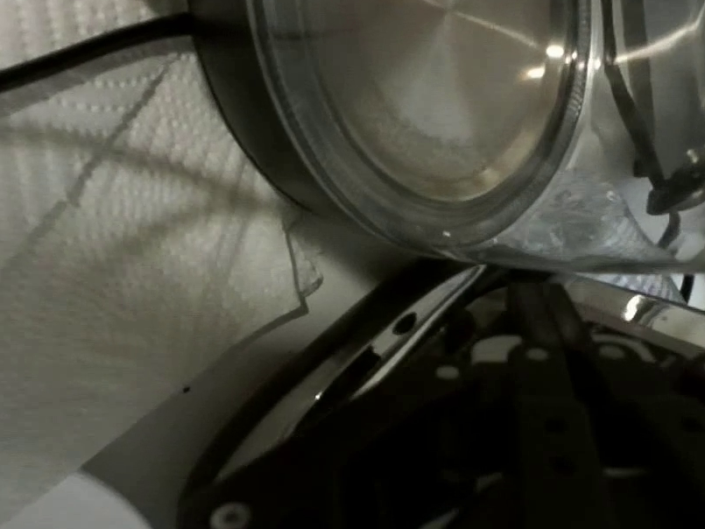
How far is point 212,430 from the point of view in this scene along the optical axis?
220mm

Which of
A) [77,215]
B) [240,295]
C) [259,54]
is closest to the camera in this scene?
[259,54]

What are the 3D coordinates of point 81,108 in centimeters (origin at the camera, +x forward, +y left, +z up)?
(17.4, 6.9, 4.0)

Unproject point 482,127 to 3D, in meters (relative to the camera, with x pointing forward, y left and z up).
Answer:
(0.213, -0.044, 0.046)

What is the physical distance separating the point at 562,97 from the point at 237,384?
0.158m

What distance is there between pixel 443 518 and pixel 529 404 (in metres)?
0.029

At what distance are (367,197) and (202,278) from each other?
6.3 centimetres

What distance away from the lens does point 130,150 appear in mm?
185

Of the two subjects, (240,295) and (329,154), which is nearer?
(329,154)

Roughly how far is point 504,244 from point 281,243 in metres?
0.077

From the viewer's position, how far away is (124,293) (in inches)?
7.50

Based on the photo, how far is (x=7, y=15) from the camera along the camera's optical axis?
0.160 meters

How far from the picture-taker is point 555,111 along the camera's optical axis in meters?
0.236

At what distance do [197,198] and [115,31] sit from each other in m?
0.051

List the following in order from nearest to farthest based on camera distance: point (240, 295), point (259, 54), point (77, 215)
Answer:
point (259, 54), point (77, 215), point (240, 295)

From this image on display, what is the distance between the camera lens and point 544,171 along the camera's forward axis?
0.233m

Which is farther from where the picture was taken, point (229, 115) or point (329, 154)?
point (229, 115)

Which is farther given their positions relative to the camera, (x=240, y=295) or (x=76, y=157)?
(x=240, y=295)

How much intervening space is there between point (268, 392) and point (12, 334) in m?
0.084

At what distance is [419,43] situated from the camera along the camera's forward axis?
19.2 centimetres

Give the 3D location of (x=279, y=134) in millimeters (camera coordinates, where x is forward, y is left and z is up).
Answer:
(166, 18, 33)

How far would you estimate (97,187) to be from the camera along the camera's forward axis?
18.1 cm

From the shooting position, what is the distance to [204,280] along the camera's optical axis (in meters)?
0.207
